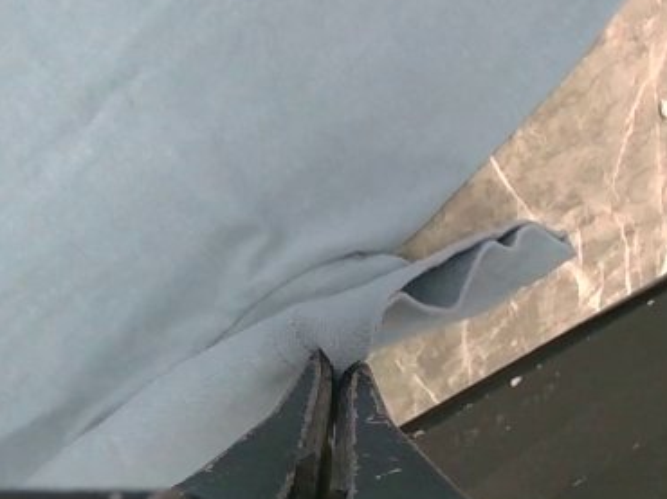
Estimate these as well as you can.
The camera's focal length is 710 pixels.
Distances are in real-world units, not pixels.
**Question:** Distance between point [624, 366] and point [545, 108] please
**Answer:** 13.0 centimetres

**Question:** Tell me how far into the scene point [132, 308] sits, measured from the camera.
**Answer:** 29.2 centimetres

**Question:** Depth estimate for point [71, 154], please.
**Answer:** 28.5 centimetres

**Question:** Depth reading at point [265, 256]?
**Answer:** 30.0 centimetres

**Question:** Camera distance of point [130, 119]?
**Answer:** 28.8 centimetres

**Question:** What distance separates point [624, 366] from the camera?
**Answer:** 33.3 centimetres

